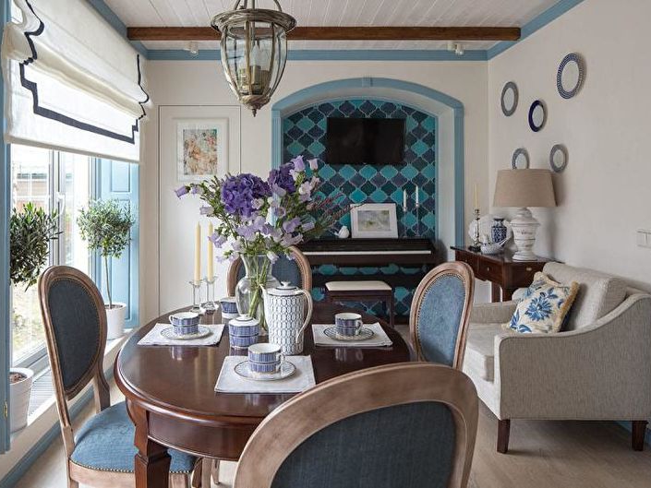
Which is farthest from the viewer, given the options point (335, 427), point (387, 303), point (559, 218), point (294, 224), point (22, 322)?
point (387, 303)

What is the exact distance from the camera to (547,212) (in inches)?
165

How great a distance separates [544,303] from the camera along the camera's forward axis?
10.6ft

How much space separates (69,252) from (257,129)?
75.2 inches

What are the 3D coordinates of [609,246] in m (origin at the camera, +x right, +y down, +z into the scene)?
(1.65, 0.02, 3.38)

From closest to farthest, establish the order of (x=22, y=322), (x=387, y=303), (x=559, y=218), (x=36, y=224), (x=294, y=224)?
(x=294, y=224) < (x=36, y=224) < (x=22, y=322) < (x=559, y=218) < (x=387, y=303)

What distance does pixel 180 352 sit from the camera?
6.12 ft

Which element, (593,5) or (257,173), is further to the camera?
(257,173)

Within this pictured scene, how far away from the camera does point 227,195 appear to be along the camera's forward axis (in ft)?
5.80

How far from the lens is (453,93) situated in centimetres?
528

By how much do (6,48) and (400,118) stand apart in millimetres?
3974

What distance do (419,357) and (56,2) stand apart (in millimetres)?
2655

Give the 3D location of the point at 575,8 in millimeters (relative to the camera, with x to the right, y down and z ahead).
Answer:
(1611, -1516, 3737)

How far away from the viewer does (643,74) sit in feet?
10.0

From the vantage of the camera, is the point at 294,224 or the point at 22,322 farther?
the point at 22,322

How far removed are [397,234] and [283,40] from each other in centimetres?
397

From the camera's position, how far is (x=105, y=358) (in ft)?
13.2

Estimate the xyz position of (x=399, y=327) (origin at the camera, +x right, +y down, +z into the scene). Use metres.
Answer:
(0.72, 0.81, 5.70)

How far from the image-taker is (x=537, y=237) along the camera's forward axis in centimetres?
434

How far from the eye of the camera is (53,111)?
3.01 metres

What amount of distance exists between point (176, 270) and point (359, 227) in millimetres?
1803

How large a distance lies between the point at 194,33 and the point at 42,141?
2.06 meters

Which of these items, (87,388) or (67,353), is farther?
(87,388)
